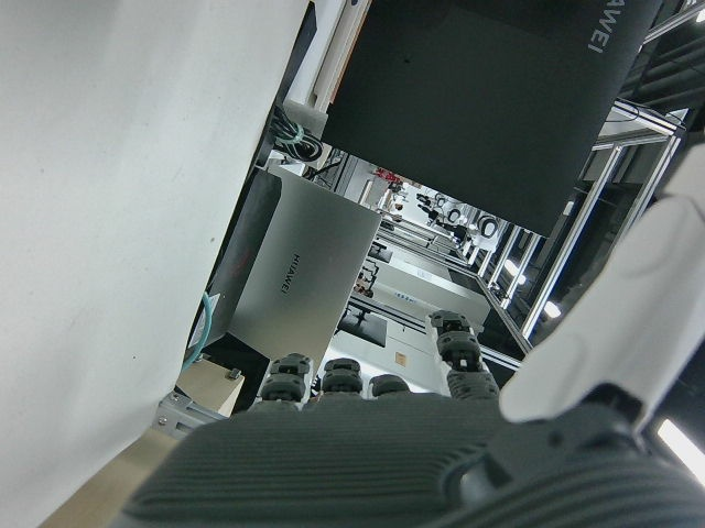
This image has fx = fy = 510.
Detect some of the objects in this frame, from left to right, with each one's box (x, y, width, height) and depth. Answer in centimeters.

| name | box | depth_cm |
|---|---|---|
| silver Huawei laptop | [228, 174, 152, 190] | 82.6 |
| black cable bundle | [270, 107, 53, 55] | 61.5 |

